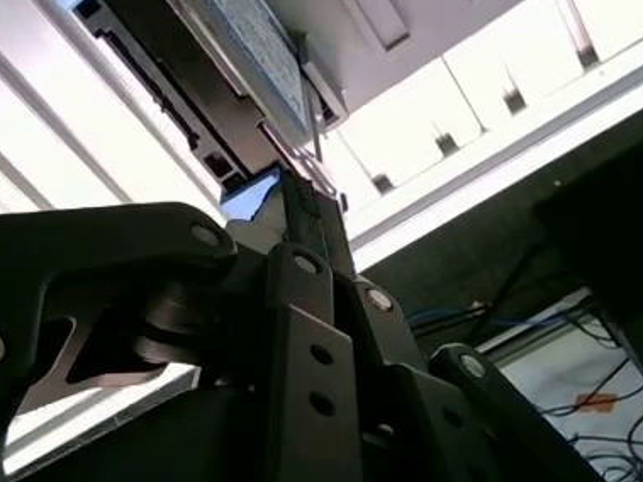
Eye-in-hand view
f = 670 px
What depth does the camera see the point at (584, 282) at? approx. 46.9 in
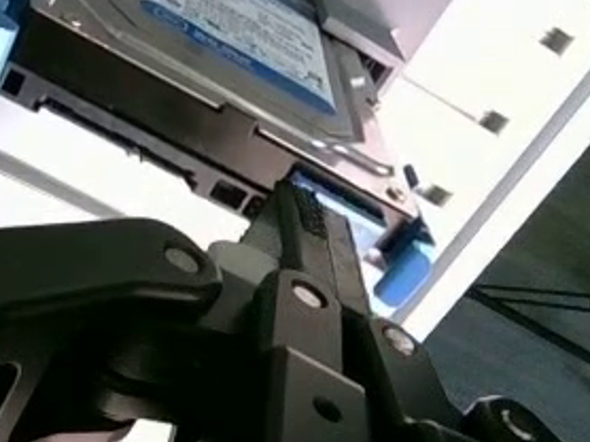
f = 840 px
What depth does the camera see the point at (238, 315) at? approx. 4.6 in
